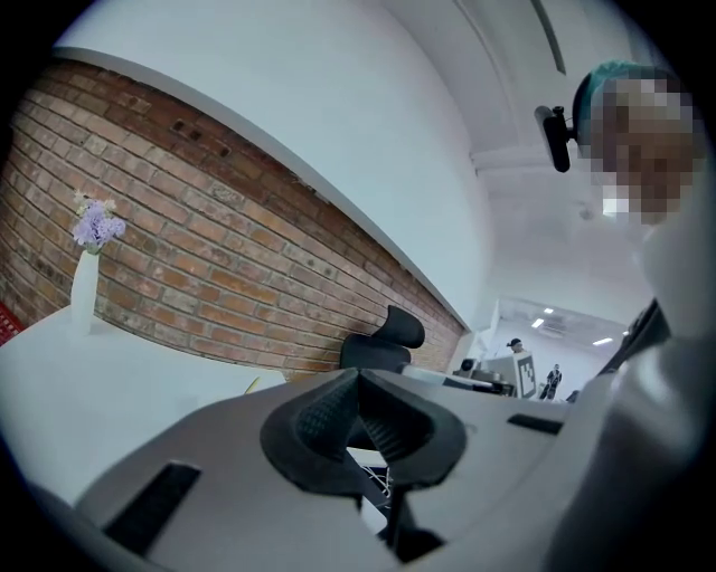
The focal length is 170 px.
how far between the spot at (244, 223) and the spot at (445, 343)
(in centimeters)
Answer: ~223.7cm.
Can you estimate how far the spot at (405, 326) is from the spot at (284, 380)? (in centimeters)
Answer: ~58.6cm.
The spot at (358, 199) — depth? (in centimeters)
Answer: ~55.3cm.
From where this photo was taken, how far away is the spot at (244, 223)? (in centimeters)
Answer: ~46.5cm.
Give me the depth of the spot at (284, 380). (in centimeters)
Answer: ~57.4cm.
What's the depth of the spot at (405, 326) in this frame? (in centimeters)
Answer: ~79.7cm.
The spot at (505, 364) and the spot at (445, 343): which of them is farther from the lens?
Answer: The spot at (445, 343).
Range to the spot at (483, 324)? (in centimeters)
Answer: ~216.8cm.
